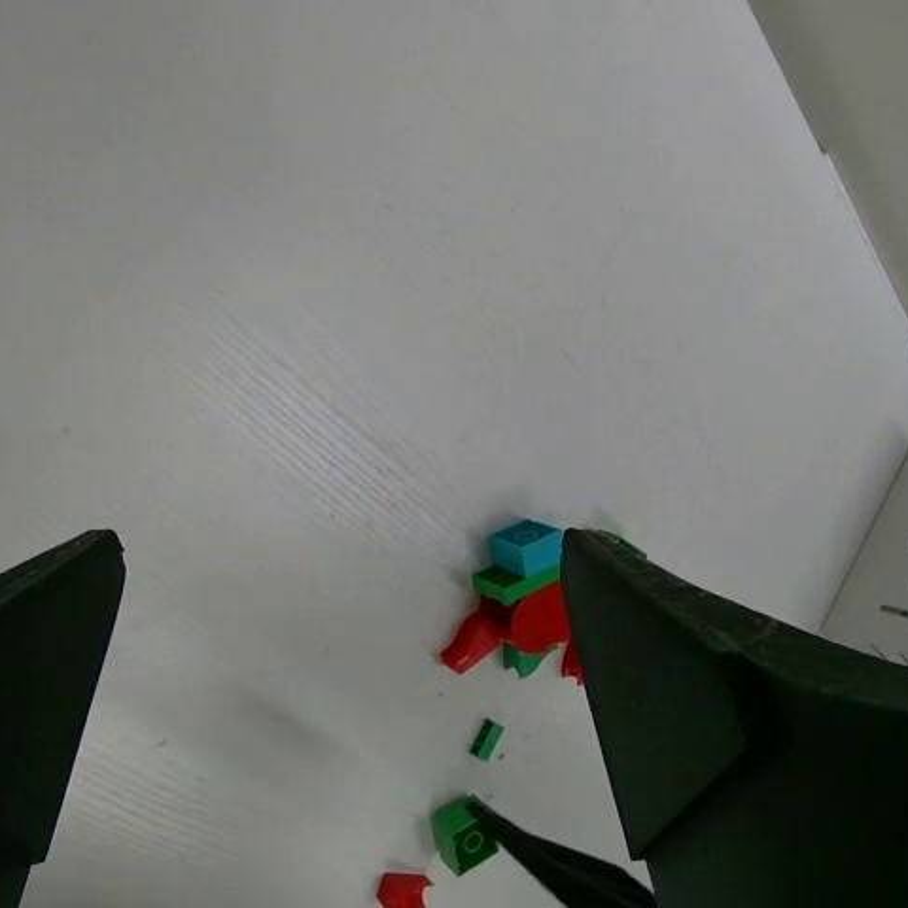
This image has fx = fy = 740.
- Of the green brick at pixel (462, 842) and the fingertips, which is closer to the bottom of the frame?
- The green brick at pixel (462, 842)
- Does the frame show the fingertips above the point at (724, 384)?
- No
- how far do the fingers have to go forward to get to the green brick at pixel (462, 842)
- Approx. 0.020 m
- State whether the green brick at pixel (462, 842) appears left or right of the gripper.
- Right
